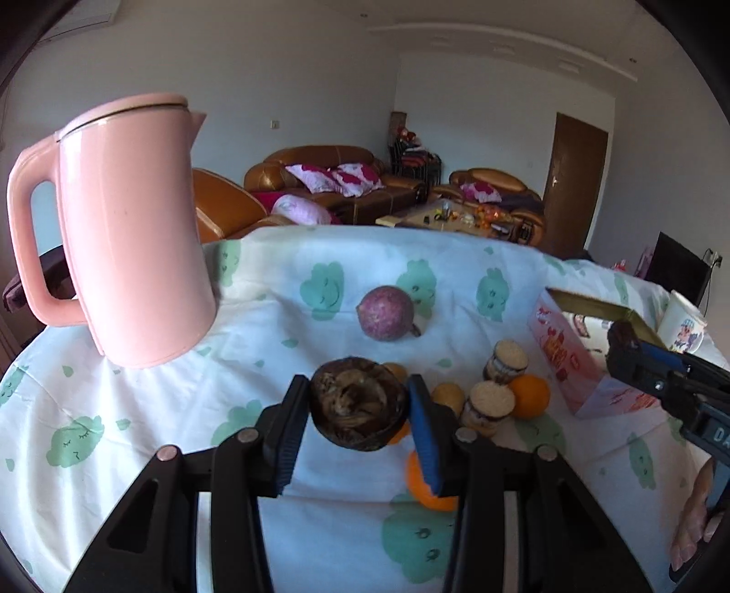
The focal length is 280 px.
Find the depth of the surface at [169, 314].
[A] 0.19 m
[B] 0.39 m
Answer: A
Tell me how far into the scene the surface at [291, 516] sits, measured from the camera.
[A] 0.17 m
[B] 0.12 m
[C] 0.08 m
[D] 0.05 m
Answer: B
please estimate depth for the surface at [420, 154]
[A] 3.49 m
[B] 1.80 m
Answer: A
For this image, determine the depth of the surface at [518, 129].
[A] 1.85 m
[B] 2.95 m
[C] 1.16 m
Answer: B
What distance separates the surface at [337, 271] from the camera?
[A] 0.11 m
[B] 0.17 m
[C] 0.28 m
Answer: C
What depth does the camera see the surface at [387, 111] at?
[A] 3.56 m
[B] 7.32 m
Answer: A
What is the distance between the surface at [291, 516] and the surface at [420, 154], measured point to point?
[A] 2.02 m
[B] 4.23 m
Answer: B
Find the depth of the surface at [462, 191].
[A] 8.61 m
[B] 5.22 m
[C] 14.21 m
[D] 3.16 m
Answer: D
